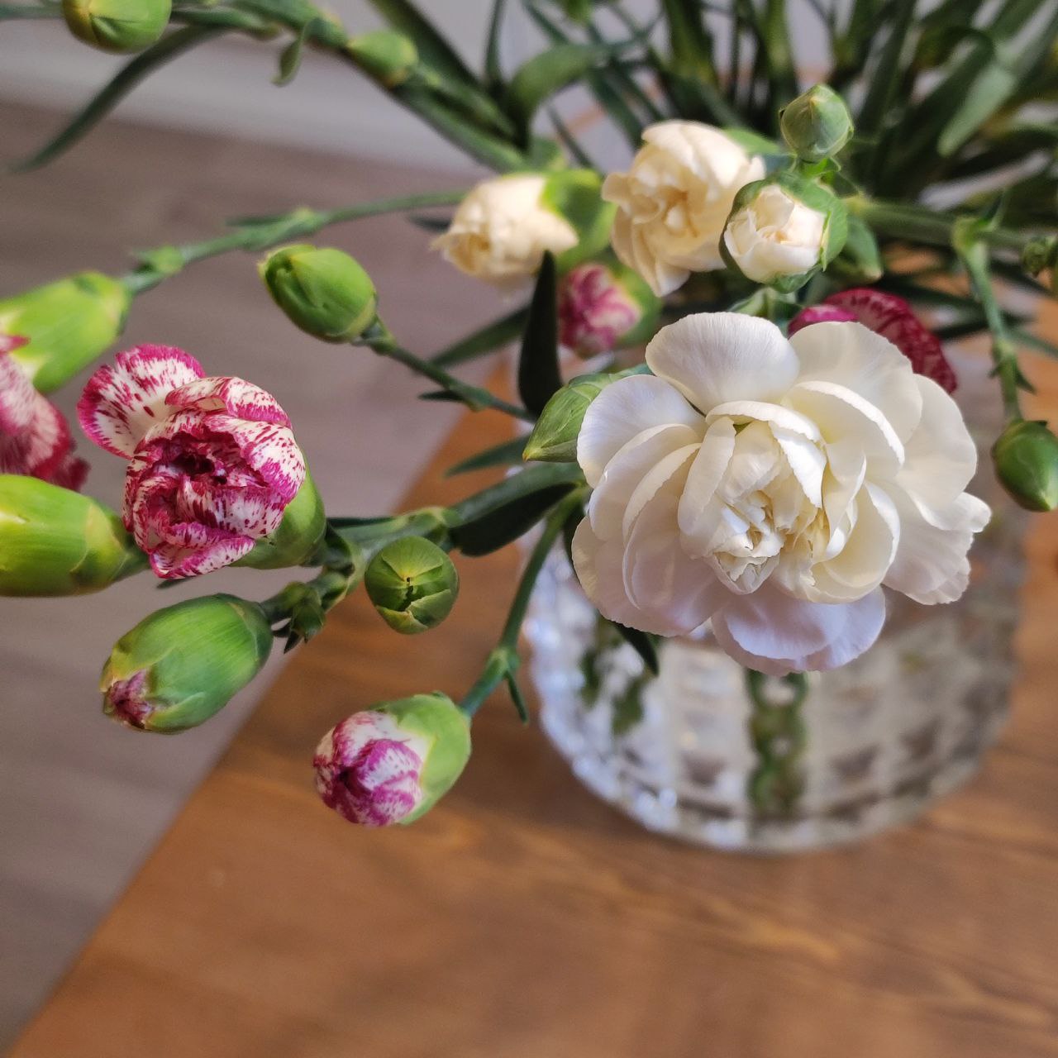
deeper of the cream carnation flower seen at (774,490) and the green stem seen at (270,235) = the green stem
required jaw opening for the green calyx seen at (184,662) = 0.6 inches
the pink and white speckled carnation seen at (192,457) real width = 1.1 inches
